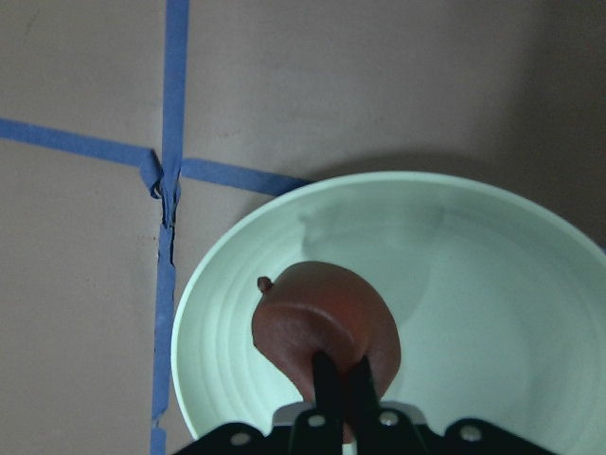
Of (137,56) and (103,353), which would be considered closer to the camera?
(137,56)

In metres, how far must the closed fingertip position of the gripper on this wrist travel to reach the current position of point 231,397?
0.08

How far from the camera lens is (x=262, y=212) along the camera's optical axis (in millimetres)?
167

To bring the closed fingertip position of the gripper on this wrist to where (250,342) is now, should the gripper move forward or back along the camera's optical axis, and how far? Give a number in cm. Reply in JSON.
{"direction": "forward", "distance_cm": 5.5}

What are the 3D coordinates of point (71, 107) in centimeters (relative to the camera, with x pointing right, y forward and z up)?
(-10.8, 20.2, 5.6)

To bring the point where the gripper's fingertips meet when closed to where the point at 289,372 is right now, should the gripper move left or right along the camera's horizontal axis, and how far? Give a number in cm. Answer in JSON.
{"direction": "left", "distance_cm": 1.8}

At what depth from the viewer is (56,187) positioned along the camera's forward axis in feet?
0.71

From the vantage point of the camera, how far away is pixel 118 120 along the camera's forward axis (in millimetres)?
199

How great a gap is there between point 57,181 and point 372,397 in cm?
18.2

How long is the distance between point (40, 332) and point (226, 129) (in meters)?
0.17

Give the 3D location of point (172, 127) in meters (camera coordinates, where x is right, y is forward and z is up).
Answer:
(-0.059, 0.194, 0.045)

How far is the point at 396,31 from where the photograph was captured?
16.3 centimetres

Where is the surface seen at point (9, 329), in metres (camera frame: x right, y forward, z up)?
(-0.173, 0.256, -0.059)

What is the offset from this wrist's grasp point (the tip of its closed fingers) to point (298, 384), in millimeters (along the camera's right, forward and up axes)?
(-15, -5, 3)

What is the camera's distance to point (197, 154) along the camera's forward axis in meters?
0.20

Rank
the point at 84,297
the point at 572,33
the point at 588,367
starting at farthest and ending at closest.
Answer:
1. the point at 84,297
2. the point at 588,367
3. the point at 572,33

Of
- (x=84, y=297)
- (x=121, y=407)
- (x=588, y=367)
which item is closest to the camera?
(x=588, y=367)

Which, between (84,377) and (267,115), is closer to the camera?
(267,115)

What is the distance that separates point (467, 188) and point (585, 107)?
0.06 m

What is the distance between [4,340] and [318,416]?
0.23m

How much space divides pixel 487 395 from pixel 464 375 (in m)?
0.01

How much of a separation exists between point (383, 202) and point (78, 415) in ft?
0.76

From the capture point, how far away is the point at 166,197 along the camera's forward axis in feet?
0.68

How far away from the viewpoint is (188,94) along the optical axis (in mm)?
188

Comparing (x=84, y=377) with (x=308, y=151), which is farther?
(x=84, y=377)

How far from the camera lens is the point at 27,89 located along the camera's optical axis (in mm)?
204

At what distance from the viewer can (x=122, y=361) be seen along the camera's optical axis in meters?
0.25
